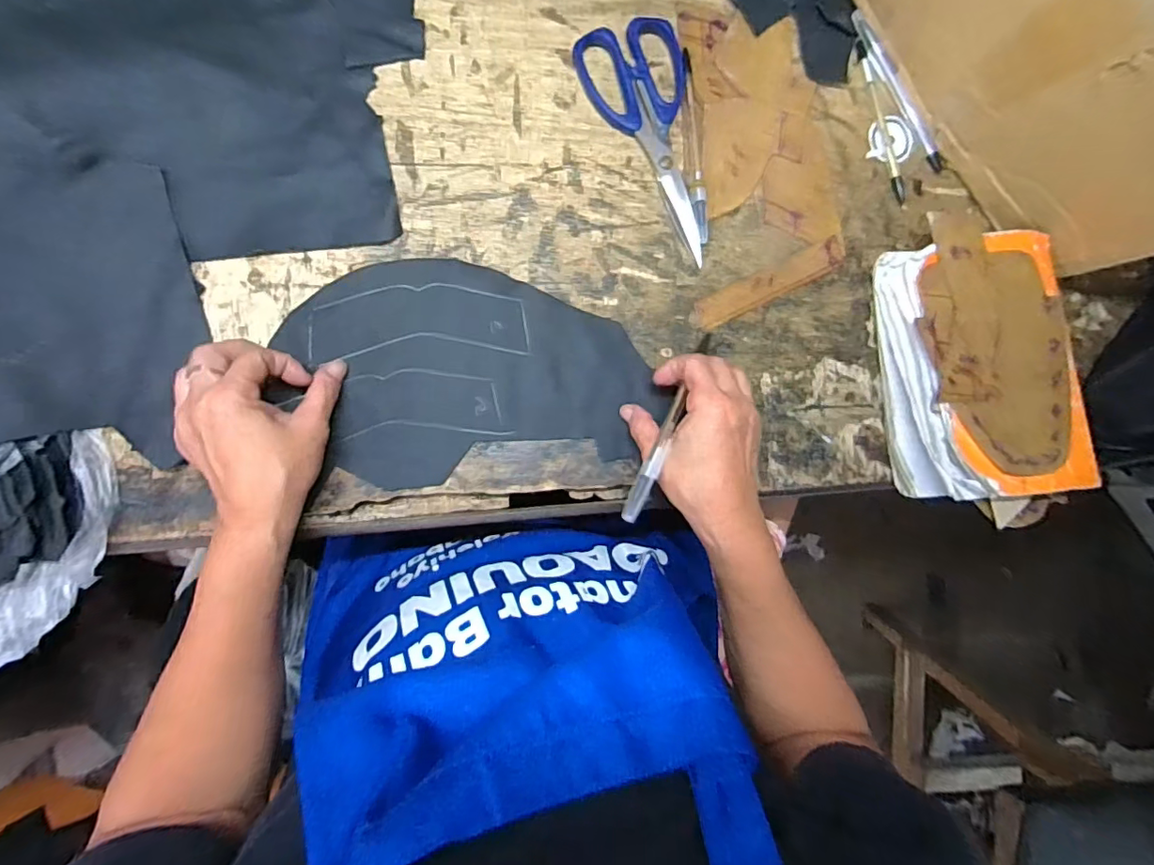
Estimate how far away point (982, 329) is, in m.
0.385
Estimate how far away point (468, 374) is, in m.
0.371
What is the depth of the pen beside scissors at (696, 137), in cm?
40.4
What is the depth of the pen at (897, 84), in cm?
43.6
